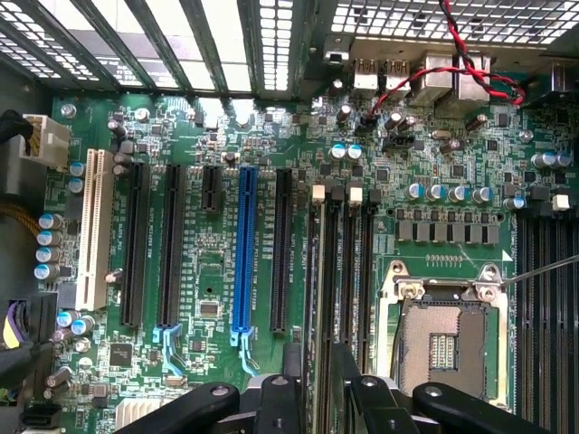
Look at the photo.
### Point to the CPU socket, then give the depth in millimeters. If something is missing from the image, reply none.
(443,338), 204mm

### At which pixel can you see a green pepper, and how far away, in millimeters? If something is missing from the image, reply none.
none

